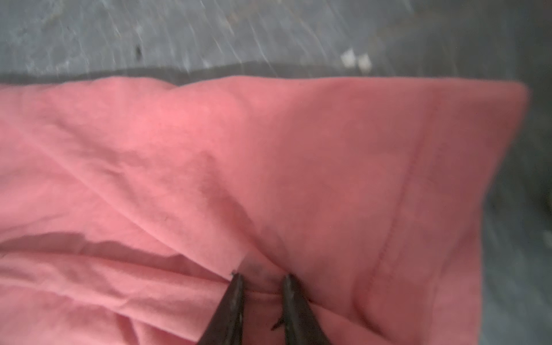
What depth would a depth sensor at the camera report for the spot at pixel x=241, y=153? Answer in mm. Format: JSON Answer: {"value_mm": 95}
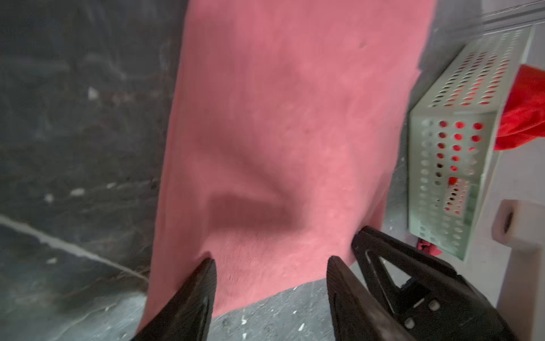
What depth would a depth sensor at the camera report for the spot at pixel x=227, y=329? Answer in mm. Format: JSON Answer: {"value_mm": 129}
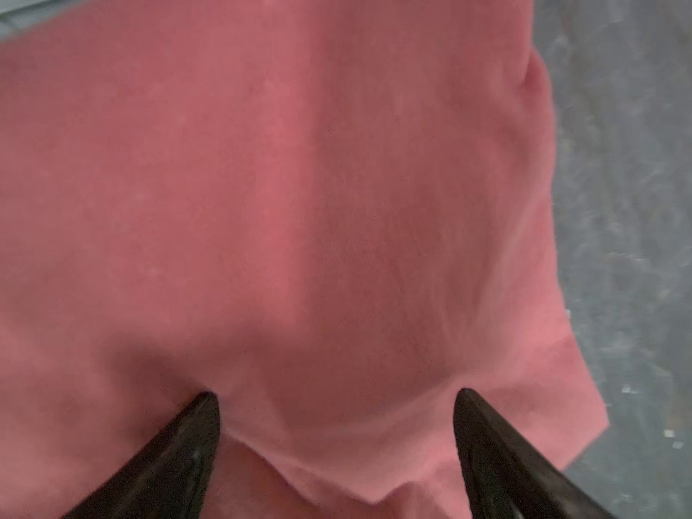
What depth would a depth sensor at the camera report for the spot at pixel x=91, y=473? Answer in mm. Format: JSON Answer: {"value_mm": 88}
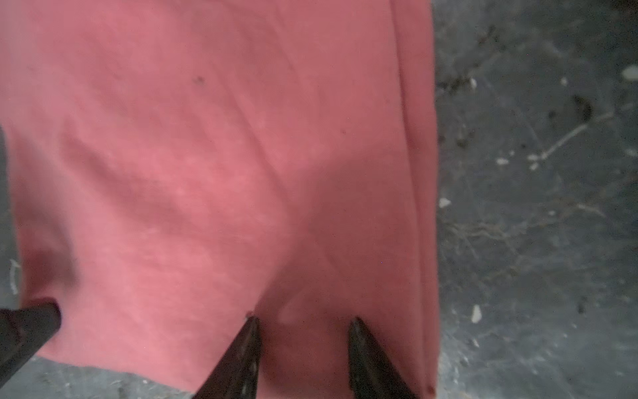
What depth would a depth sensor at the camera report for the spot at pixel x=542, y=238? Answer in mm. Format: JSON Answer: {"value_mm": 89}
